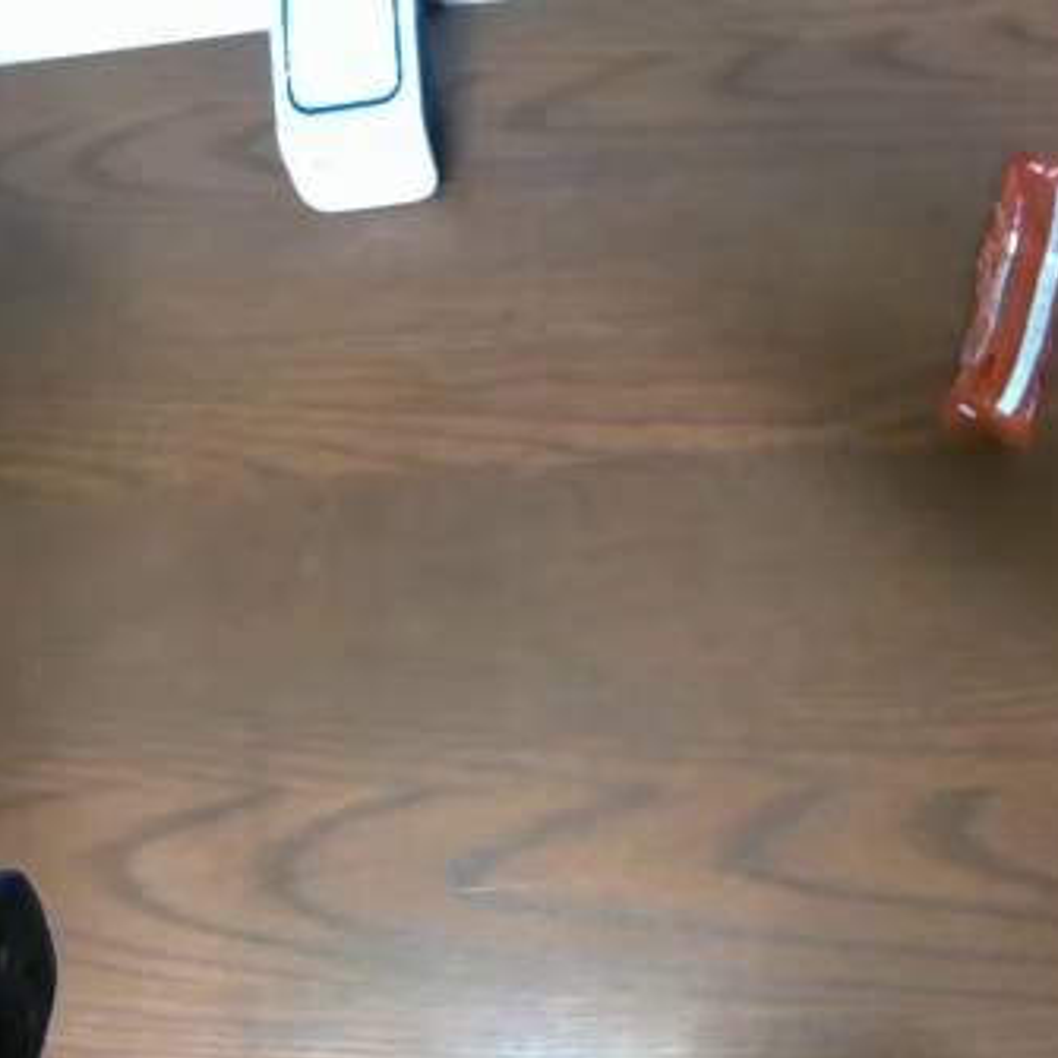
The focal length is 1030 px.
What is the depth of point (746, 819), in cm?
50.0
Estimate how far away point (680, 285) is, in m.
0.601
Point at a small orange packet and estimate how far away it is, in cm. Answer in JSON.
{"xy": [1027, 247], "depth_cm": 54.5}
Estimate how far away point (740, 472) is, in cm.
55.9
